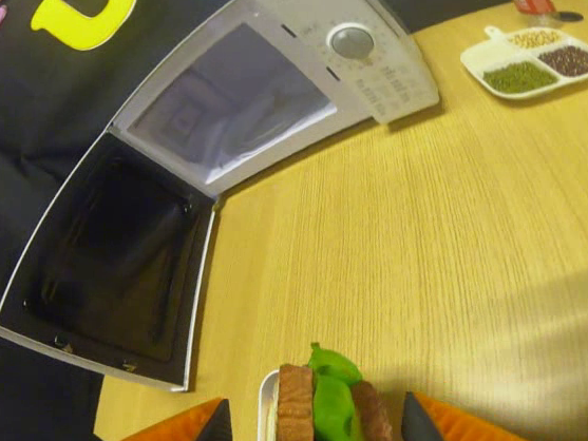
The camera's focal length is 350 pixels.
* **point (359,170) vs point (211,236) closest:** Point (359,170).
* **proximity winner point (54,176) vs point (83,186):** Point (83,186).
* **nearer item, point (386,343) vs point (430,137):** Point (386,343).
